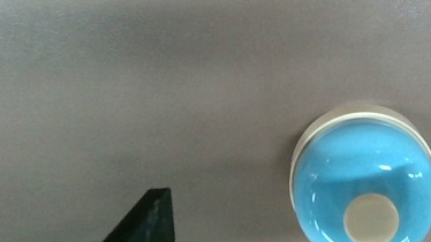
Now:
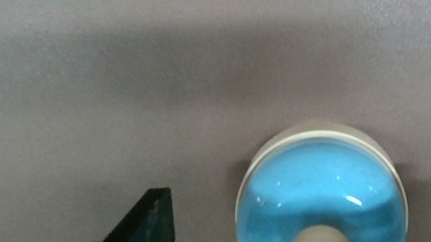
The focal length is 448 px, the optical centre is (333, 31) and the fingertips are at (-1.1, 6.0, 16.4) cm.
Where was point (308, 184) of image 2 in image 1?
[356, 159]
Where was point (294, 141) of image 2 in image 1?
[338, 122]
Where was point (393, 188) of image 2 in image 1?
[426, 159]
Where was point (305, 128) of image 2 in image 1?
[346, 110]
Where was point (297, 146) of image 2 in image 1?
[342, 127]
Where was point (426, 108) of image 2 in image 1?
out of view
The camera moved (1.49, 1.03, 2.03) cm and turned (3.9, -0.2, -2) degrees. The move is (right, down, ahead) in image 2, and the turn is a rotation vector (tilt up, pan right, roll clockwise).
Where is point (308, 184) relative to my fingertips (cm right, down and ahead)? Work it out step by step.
In image 1: (356, 159)
Lens distortion: small
Corrected for the turn = (356, 159) rotated by (-3.9, 0.2, 2) degrees = (353, 193)
Parallax in x = 353 - 308 = 45 px
Pixels from centre = 353 - 333 = 20 px
Depth = (focal length * move right - pixels from centre * move ahead) / parallax = (448 * 1.49 - 20 * 2.03) / 45 = (667.52 - 40.6) / 45 = 626.92 / 45 = 13.9 cm
Right of the camera = (x - centre x) * depth / focal length = (308 - 333) * 13.9 / 448 = -0.8 cm
Down from the camera = (y - centre y) * depth / focal length = (184 - 31) * 13.9 / 448 = 4.7 cm
From the fingertips = (right, down, depth) - fingertips = (-0.8, 4.7, 13.9) - (-1.1, 6.0, 16.4) = (0.3, -1.3, -2.5) cm
Between the fingers? maybe
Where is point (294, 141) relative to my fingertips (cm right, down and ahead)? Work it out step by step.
In image 1: (338, 122)
Lens distortion: small
Corrected for the turn = (338, 122) rotated by (-3.9, 0.2, 2) degrees = (336, 154)
Parallax in x = 336 - 294 = 42 px
Pixels from centre = 336 - 333 = 3 px
Depth = (focal length * move right - pixels from centre * move ahead) / parallax = (448 * 1.49 - 3 * 2.03) / 42 = (667.52 - 6.09) / 42 = 661.43 / 42 = 15.7 cm
Right of the camera = (x - centre x) * depth / focal length = (294 - 333) * 15.7 / 448 = -1.4 cm
Down from the camera = (y - centre y) * depth / focal length = (141 - 31) * 15.7 / 448 = 3.9 cm
From the fingertips = (right, down, depth) - fingertips = (-1.4, 3.9, 15.7) - (-1.1, 6.0, 16.4) = (-0.3, -2.1, -0.7) cm
Between the fingers? no
